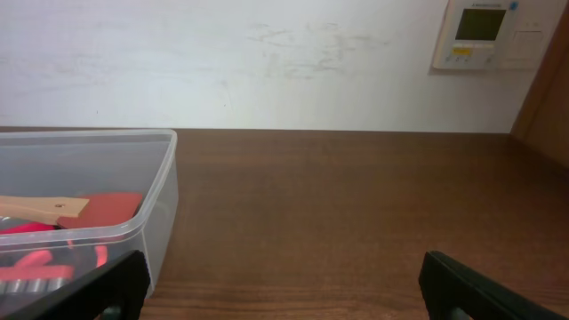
(1) Which way to the container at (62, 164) from the tool tip, left or right?
Solution: Left, no doubt.
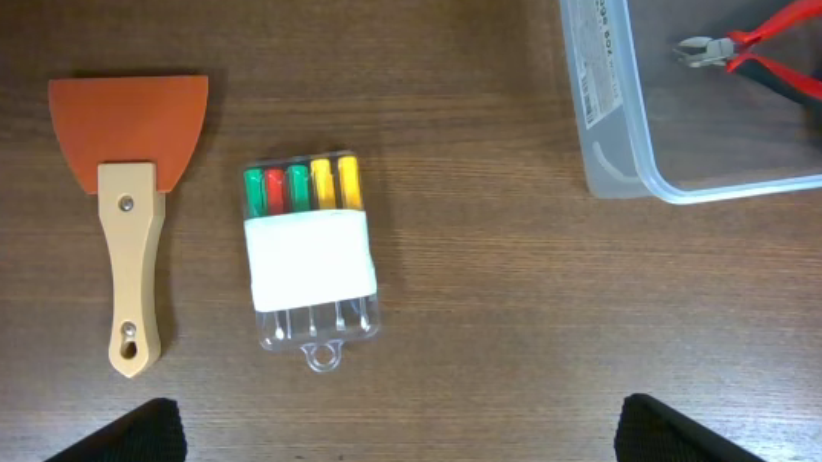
(2) Which way to the container at (313, 270) from the tool tip, left or right?
Solution: Left, no doubt.
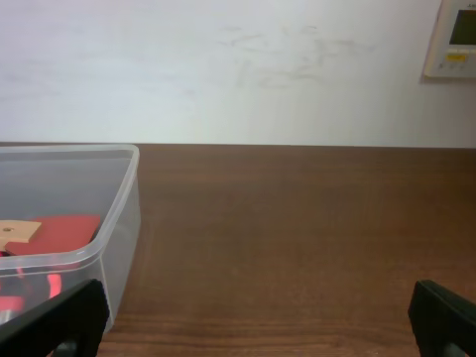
(3) Which way to the container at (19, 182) from the tool tip, left or right?
Solution: Left, no doubt.
